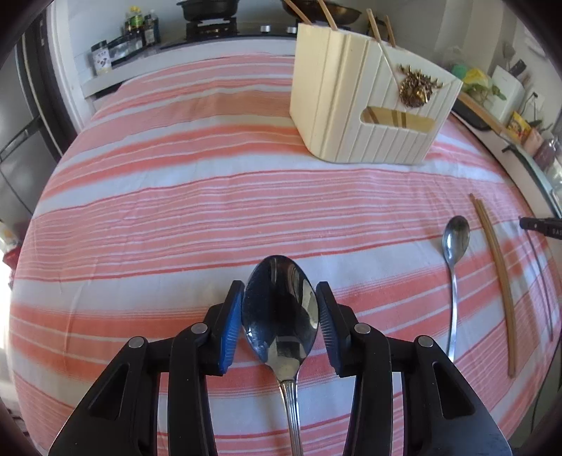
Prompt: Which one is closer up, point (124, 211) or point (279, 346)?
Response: point (279, 346)

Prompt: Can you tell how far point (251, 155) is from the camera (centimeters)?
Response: 19.3

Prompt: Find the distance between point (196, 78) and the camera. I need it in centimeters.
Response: 32.1

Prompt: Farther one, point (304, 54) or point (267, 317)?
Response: point (304, 54)

